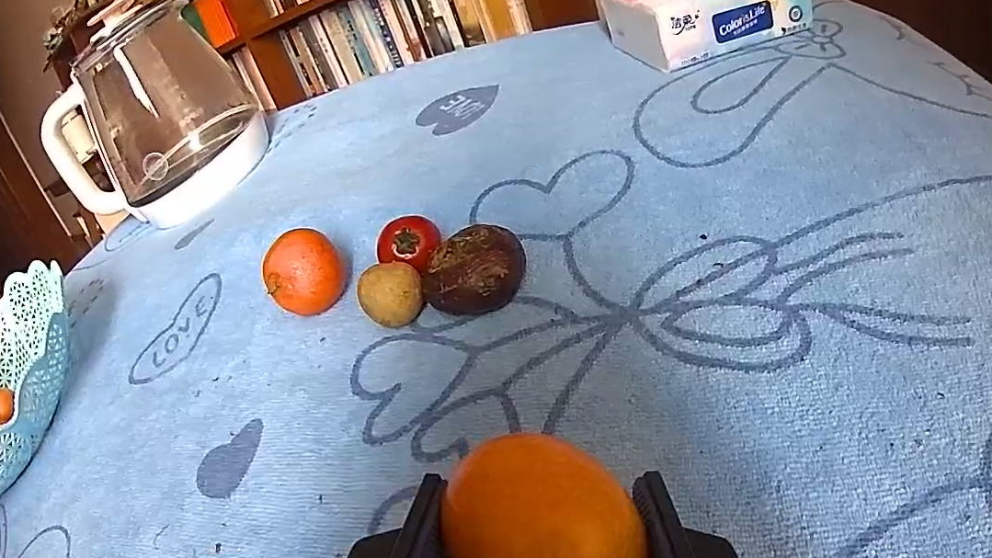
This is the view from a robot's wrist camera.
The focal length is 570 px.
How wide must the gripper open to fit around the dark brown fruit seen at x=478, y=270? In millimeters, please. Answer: 37mm
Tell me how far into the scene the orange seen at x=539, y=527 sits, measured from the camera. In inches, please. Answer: 4in
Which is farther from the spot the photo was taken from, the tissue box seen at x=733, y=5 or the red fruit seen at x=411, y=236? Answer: the tissue box
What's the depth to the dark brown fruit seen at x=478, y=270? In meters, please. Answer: 0.20m
